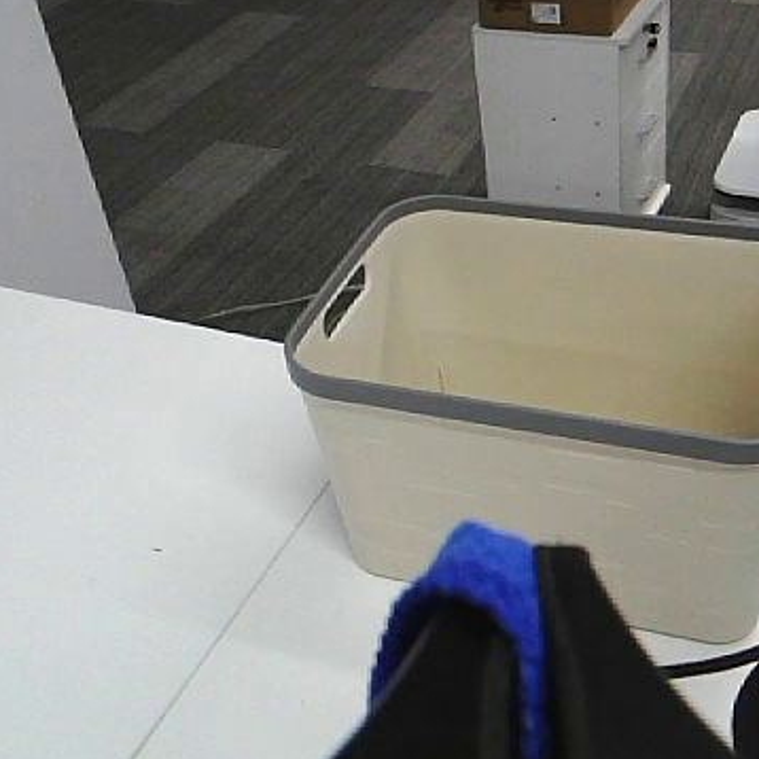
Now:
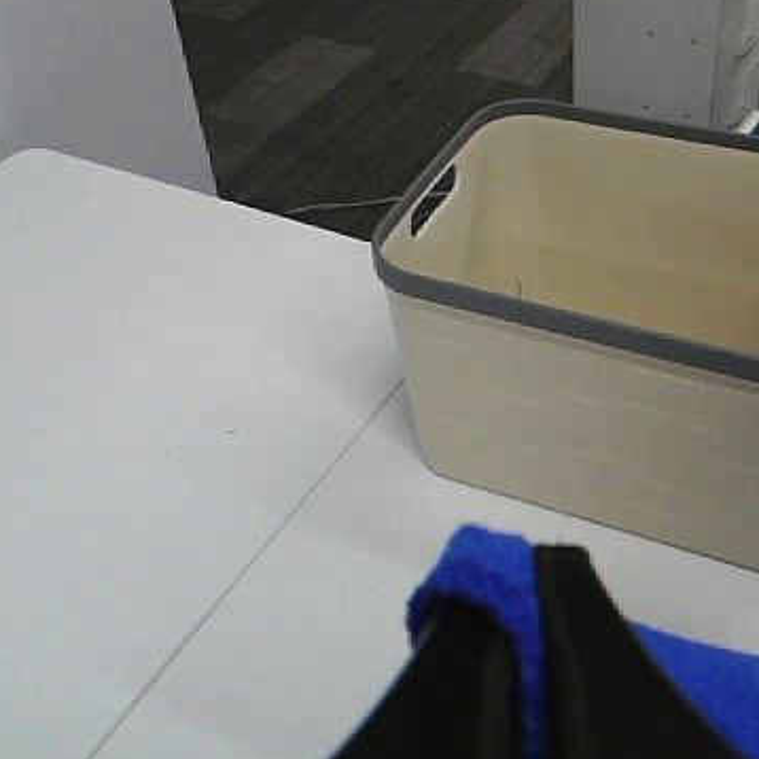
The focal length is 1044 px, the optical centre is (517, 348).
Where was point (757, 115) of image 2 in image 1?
[665, 188]
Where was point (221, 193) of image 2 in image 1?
[138, 306]
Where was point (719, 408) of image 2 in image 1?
[641, 482]
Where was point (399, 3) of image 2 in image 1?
[309, 104]
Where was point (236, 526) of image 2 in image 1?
[166, 649]
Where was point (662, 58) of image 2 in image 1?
[568, 140]
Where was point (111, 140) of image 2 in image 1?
[20, 263]
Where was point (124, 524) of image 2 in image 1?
[47, 658]
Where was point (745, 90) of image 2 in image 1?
[650, 165]
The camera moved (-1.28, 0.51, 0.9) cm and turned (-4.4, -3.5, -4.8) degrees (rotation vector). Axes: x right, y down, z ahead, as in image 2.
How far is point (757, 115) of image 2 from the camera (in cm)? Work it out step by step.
In image 1: (665, 188)
Lens distortion: small
With the camera's turn undone = (665, 188) rotated by (4.4, 3.5, 4.8) degrees = (750, 119)
Parallax in x = 750 - 757 = -7 px, too small to triangulate
Depth: about 266.3 cm
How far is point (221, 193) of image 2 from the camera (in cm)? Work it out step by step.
In image 1: (138, 306)
Lens distortion: small
With the camera's turn undone = (138, 306) rotated by (4.4, 3.5, 4.8) degrees = (214, 198)
Parallax in x = 214 - 221 = -7 px, too small to triangulate
Depth: about 250.3 cm
